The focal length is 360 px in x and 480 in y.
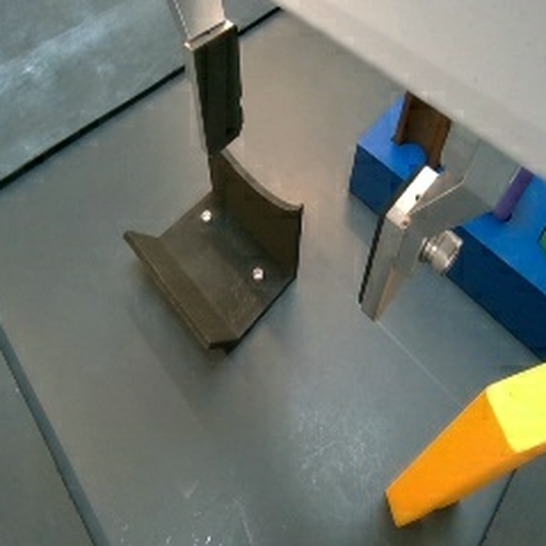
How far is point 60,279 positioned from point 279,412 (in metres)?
0.231

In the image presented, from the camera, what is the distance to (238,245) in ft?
1.158

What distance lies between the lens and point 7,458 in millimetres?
247

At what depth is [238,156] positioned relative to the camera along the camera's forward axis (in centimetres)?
41.9

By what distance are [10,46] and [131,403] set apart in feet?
1.227

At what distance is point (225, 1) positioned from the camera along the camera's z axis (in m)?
0.517

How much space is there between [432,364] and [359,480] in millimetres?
102

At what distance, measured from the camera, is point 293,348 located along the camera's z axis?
1.029 ft

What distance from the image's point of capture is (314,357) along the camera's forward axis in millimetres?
310

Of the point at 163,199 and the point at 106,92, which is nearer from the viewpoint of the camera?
the point at 163,199

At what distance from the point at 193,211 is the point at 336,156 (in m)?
0.175

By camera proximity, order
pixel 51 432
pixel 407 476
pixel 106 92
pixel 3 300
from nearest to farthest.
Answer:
pixel 407 476 < pixel 51 432 < pixel 3 300 < pixel 106 92

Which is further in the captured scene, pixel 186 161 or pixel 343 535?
pixel 186 161

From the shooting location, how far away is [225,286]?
333 millimetres

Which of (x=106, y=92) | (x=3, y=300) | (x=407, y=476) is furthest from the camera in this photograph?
(x=106, y=92)

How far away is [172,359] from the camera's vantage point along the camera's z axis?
30.8cm

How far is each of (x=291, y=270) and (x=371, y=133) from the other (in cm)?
13.6

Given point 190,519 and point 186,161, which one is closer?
point 190,519

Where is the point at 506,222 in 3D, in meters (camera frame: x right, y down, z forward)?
(0.206, -0.033, 0.312)

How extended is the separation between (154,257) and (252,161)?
15.4cm

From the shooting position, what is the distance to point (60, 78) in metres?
0.425

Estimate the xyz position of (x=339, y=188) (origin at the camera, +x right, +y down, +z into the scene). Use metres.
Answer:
(0.074, -0.071, 0.397)

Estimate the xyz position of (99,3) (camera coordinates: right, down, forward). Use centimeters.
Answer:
(-21.6, -25.1, 44.0)
